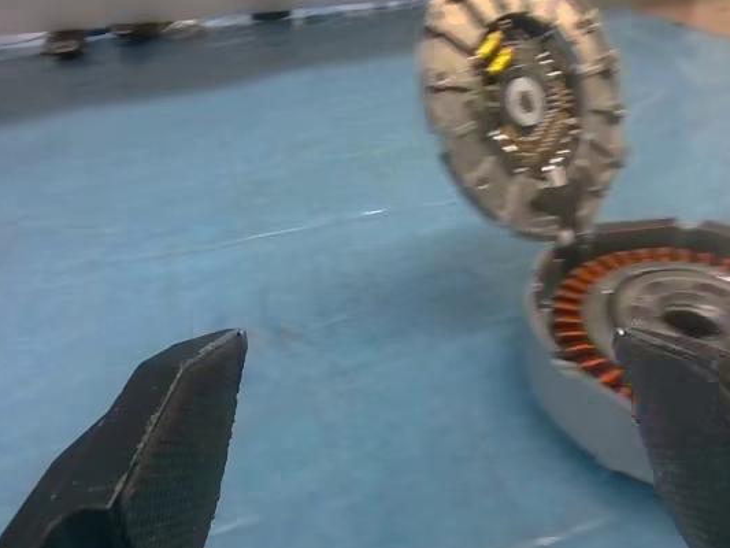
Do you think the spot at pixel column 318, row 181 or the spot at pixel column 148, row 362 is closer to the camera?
The spot at pixel column 148, row 362.
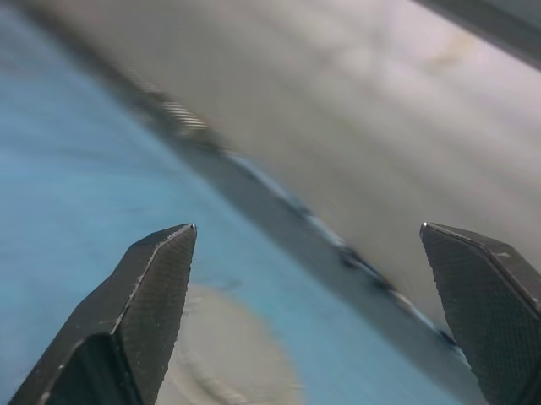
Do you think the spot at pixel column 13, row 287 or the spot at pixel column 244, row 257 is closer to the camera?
The spot at pixel column 13, row 287.
